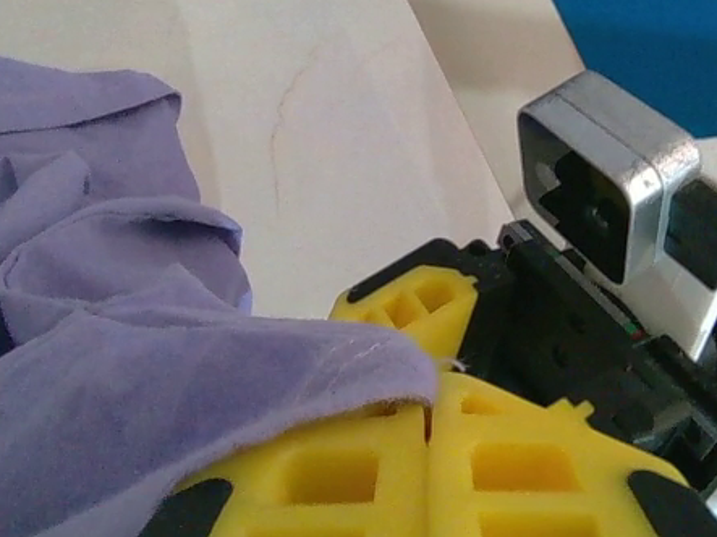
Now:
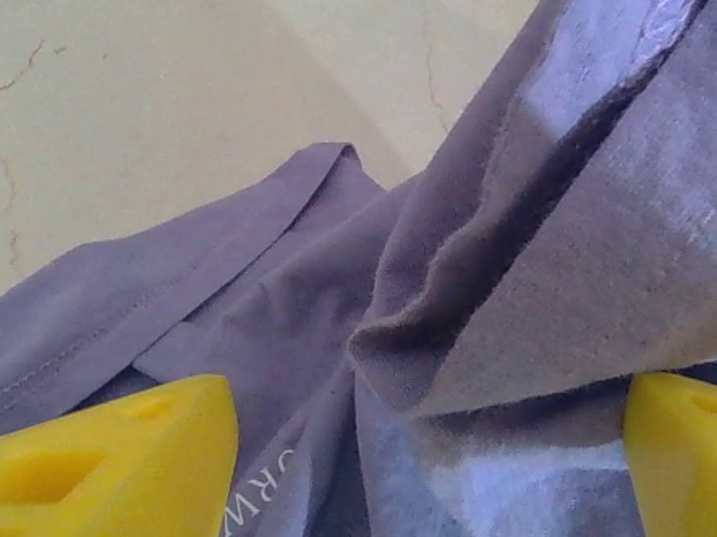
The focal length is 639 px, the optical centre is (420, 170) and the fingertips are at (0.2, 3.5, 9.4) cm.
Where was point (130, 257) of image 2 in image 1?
out of view
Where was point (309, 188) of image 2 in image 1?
[114, 106]
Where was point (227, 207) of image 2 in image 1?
[28, 73]
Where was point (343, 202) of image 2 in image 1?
[137, 138]
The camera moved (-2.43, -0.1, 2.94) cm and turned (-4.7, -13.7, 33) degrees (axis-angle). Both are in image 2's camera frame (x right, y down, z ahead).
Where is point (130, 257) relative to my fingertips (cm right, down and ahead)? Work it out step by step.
In image 1: out of view, so can't triangulate
Depth: about 28.0 cm
Right of the camera = (x - centre x) * depth / focal length = (130 - 420) * 28.0 / 639 = -12.7 cm
Down from the camera = (y - centre y) * depth / focal length = (257 - 170) * 28.0 / 639 = 3.8 cm
Offset = (right, down, depth) - fingertips = (-12.7, 3.8, 28.0) - (0.2, 3.5, 9.4) = (-12.9, 0.3, 18.6) cm
Between the fingers? no
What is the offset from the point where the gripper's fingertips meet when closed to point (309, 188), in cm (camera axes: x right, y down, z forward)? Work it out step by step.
In image 1: (114, 106)
Lens distortion: small, but the point shifts too little to triangulate reliably
Depth: about 33.6 cm
Right of the camera = (x - centre x) * depth / focal length = (309 - 420) * 33.6 / 639 = -5.8 cm
Down from the camera = (y - centre y) * depth / focal length = (188 - 170) * 33.6 / 639 = 0.9 cm
Offset = (right, down, depth) - fingertips = (-5.8, 0.9, 33.6) - (0.2, 3.5, 9.4) = (-6.0, -2.6, 24.2) cm
Between the fingers? no
